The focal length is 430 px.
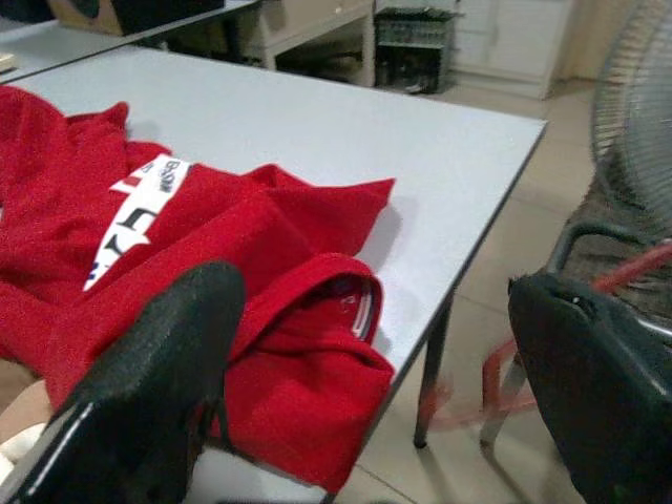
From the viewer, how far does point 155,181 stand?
0.947 ft

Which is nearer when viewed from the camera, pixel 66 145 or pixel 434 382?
pixel 66 145

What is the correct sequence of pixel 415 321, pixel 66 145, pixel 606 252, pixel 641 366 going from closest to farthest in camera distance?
pixel 641 366, pixel 415 321, pixel 66 145, pixel 606 252

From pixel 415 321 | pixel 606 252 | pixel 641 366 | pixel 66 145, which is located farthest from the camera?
pixel 606 252

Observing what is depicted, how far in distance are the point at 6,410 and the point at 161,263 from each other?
8.9 cm

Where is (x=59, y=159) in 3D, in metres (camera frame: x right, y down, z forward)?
(-0.240, -0.082, 0.360)

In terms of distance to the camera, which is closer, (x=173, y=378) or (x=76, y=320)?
(x=173, y=378)

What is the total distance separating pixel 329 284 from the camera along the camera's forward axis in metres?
0.240

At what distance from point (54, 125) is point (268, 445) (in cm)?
37.1

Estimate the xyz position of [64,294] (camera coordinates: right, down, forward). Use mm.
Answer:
(-139, 20, 213)

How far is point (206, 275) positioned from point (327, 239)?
7.19 inches

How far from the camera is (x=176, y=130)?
1.503 feet

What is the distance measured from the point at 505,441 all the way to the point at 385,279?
80.1 centimetres

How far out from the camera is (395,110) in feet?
1.560

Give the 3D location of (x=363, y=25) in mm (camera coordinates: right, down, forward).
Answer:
(77, -721, 1324)

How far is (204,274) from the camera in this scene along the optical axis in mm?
83

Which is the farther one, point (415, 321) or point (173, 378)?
point (415, 321)

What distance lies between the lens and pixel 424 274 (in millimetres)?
280

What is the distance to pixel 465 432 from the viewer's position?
3.003 feet

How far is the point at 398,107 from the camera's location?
48.0 cm

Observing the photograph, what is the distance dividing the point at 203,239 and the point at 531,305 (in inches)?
6.10

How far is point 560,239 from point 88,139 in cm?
69.3

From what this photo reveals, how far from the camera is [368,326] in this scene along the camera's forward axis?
23.3 cm
